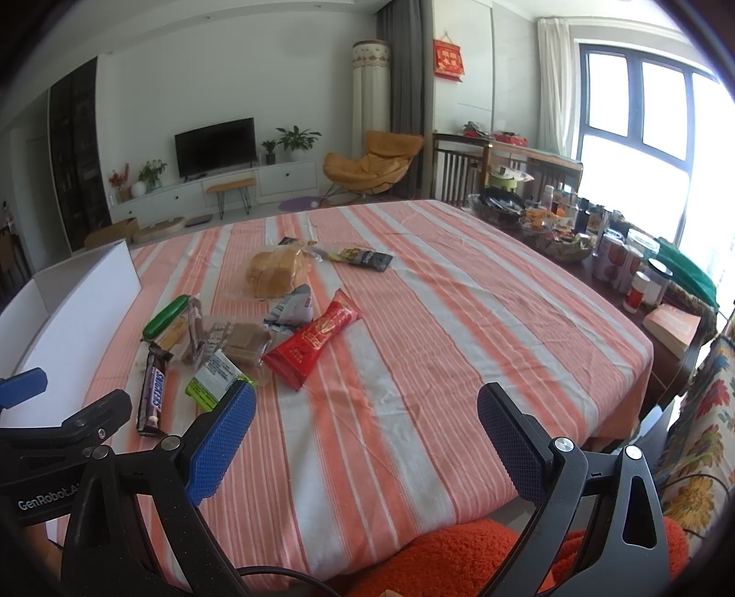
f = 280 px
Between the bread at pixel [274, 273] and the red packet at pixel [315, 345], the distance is 126 mm.
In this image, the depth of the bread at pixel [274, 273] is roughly 346 mm.
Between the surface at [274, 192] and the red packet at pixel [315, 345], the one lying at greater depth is the surface at [274, 192].
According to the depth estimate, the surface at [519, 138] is 2169 mm from the camera.
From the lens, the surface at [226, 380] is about 226 mm away.
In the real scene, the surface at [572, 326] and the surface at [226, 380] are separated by 429 mm, point to point.
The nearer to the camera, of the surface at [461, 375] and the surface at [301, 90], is the surface at [461, 375].
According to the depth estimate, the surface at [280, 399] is 242 mm from the camera.
